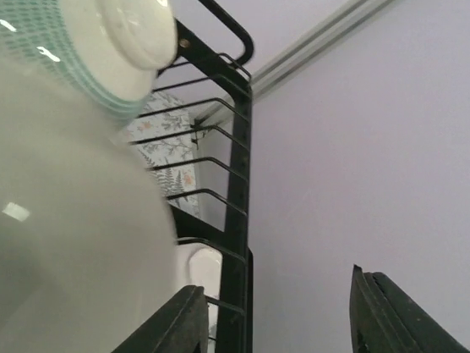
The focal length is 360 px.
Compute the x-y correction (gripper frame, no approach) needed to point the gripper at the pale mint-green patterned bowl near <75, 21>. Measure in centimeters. 7.3cm to the left and 6.6cm up
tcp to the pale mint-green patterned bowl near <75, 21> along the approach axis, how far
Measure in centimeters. 6.5cm
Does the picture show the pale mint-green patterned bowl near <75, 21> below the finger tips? no
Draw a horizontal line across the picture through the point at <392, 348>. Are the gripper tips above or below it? above
